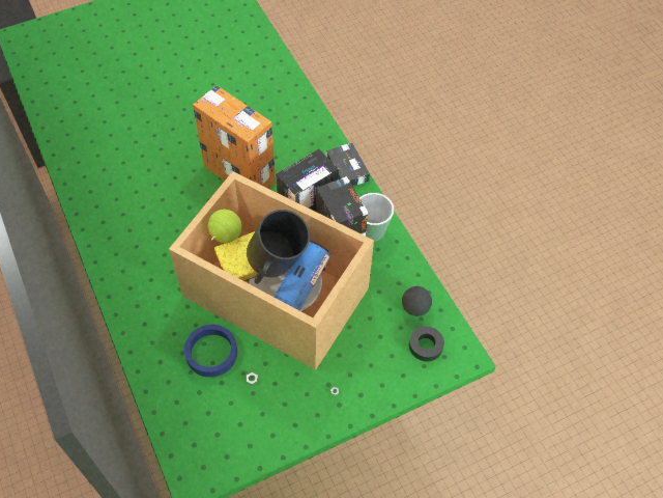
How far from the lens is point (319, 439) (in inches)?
54.76

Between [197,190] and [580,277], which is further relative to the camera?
[580,277]

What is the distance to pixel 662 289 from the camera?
7.716 ft

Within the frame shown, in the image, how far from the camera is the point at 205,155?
5.460 ft

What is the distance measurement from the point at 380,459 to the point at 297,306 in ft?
2.649

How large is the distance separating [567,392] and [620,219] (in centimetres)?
62.1

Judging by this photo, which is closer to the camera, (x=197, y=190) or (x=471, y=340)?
(x=471, y=340)

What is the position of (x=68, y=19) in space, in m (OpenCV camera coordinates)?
(-0.647, -0.565, 1.949)

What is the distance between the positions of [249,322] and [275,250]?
0.139 meters

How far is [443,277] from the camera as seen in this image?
7.745 ft

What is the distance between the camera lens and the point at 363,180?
168.3 cm

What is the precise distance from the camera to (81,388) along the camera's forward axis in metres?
1.172

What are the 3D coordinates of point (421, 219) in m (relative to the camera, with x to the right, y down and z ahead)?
(0.275, -0.091, 2.471)

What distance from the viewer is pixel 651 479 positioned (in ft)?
6.733

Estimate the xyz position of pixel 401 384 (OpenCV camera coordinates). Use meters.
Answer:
(0.126, 0.244, 1.449)

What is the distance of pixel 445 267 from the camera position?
2.380m

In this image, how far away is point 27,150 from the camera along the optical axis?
2.590 m

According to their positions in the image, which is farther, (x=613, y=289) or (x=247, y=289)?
(x=613, y=289)

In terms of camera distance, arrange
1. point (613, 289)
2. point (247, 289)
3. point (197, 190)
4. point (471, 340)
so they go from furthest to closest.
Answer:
1. point (613, 289)
2. point (197, 190)
3. point (471, 340)
4. point (247, 289)

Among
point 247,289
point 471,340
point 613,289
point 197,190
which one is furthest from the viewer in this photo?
point 613,289

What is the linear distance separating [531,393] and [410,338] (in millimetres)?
827

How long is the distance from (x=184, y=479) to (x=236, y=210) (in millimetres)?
514

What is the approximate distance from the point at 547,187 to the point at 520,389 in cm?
70.3
